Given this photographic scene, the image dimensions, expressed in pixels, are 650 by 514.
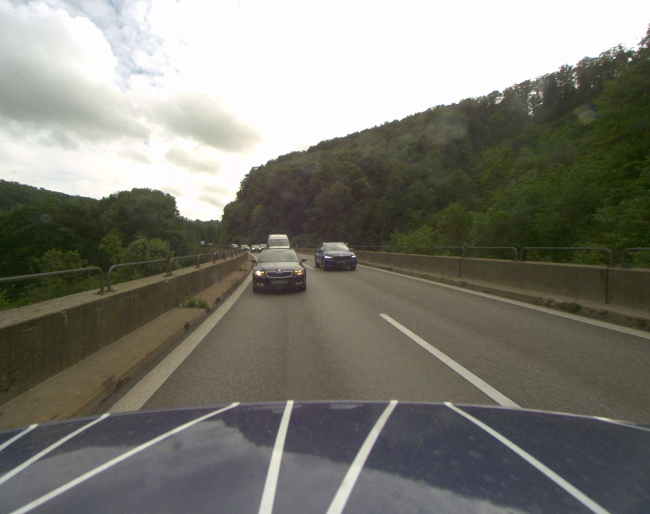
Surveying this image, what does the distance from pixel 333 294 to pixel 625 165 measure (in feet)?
101

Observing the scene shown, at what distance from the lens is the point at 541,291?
8275 mm

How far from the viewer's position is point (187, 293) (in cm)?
744

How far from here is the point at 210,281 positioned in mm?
10102

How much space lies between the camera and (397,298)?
9569 mm

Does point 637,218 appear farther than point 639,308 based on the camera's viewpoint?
Yes

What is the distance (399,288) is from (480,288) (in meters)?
2.54

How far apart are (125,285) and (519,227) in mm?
53719

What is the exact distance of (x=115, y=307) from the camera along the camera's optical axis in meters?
4.27

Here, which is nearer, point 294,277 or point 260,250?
point 294,277

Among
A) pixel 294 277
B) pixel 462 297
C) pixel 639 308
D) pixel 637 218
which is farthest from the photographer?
pixel 637 218

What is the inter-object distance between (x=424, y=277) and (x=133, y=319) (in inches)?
426

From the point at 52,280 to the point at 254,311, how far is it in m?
37.8

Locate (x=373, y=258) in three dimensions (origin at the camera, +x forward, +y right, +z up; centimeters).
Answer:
(2143, 312, -4)

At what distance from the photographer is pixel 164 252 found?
2008 inches

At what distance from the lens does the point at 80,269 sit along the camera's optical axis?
2966cm

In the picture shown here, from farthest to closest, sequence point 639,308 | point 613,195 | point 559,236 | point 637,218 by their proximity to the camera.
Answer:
point 559,236 → point 613,195 → point 637,218 → point 639,308

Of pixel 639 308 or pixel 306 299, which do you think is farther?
pixel 306 299

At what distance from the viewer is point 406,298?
952 centimetres

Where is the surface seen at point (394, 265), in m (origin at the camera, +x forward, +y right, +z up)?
(17.82, 3.73, -0.45)

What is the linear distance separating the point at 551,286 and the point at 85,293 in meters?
34.8

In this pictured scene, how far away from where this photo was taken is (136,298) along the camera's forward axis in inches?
193

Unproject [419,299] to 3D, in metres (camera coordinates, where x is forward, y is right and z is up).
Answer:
(9.53, 2.70, -1.23)
